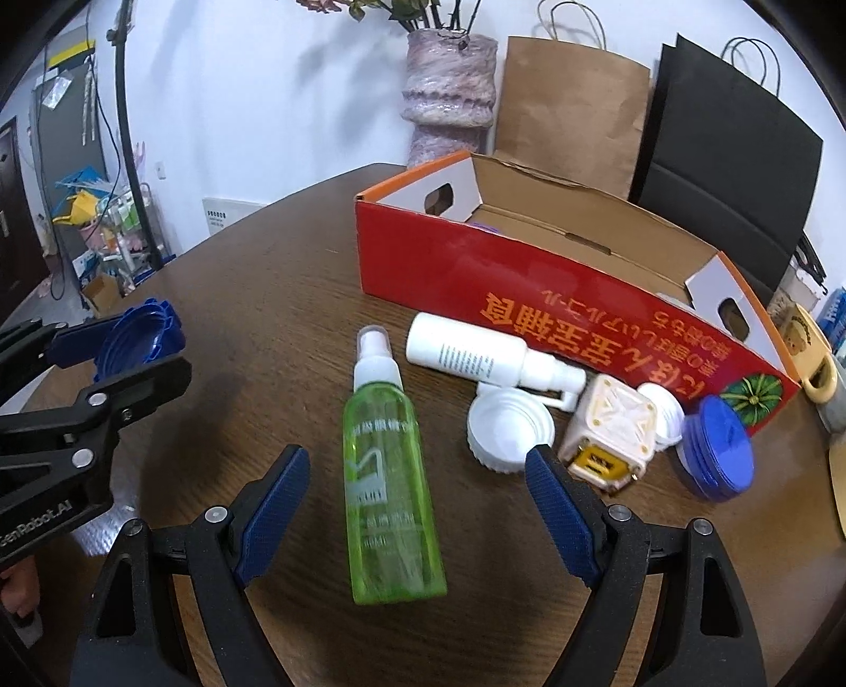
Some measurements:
Operator: Reading the image from its top edge downward, does the white spray bottle at (x=476, y=351) come after the green spray bottle at (x=388, y=491)?
Robot: no
Operator: Scanning the photo bottom row first and moving up, which gets encountered later, the green spray bottle at (x=388, y=491) or the white spray bottle at (x=476, y=351)?
Robot: the white spray bottle
Operator: Would a student be correct in claiming the camera is closer to the white spray bottle at (x=476, y=351) than to the green spray bottle at (x=388, y=491)?
Robot: no
